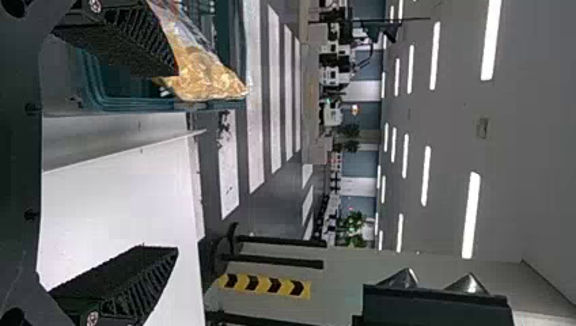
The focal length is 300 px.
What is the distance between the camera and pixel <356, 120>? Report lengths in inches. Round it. ~528 inches.
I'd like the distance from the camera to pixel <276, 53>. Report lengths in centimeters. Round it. ~423 centimeters.
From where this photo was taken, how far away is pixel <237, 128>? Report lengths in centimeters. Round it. ~285 centimeters.
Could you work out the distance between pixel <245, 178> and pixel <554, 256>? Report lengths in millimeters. ~2750 millimeters.
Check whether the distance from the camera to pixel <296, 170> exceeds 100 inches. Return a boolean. True
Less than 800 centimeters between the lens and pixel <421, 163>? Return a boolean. True
